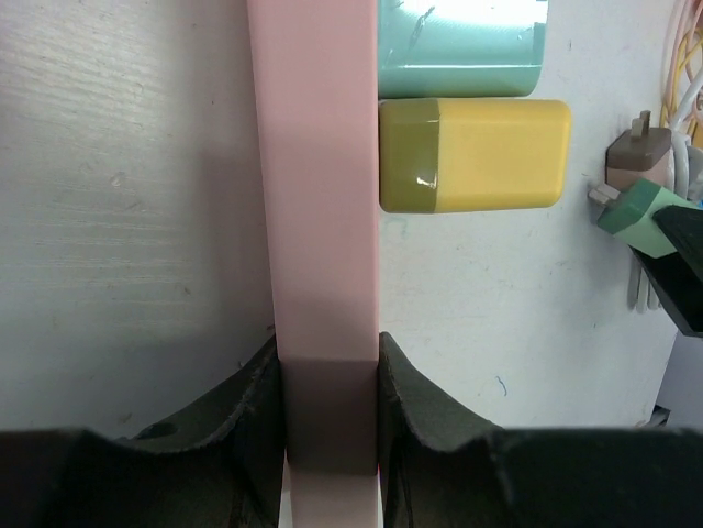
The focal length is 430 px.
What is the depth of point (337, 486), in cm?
12.4
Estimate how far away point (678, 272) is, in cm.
28.2
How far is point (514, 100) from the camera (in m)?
0.12
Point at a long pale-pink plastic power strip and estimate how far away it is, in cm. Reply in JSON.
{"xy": [313, 48], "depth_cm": 9.1}
